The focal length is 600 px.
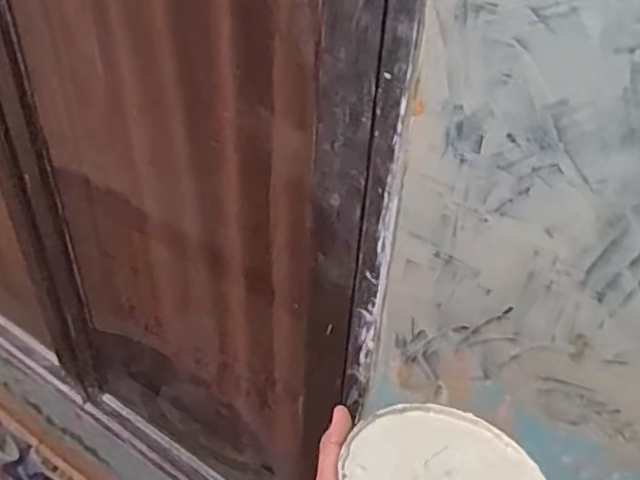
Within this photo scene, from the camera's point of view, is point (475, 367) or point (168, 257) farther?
point (168, 257)

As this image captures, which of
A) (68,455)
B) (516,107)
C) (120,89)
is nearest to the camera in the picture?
(516,107)

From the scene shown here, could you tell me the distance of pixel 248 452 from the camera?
5.517ft

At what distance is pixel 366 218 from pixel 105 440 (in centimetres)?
117.3

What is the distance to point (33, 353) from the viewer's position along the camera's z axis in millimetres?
1558

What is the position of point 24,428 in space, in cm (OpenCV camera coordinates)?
(-81.1, 52.1, 165.2)

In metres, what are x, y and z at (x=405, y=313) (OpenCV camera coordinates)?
(0.097, 0.084, 0.671)

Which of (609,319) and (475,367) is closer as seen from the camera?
(609,319)

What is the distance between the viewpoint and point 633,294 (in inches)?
19.52

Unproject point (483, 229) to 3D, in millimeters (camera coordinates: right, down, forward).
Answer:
(154, -9, 561)

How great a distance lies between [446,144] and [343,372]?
0.370 meters

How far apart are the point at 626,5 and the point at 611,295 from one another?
23.1 cm

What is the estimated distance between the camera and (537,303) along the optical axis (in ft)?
1.824

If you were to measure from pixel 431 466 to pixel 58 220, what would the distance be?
3.103ft

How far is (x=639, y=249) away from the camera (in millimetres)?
477

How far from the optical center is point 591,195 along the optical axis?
0.485m

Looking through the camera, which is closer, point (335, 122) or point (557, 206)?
point (557, 206)

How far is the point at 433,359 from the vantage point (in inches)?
26.45

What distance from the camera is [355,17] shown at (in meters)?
0.561

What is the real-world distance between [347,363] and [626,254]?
15.51 inches

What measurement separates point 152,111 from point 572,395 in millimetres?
937

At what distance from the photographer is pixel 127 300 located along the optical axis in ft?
4.792

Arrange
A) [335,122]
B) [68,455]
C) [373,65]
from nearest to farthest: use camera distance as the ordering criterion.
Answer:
[373,65], [335,122], [68,455]
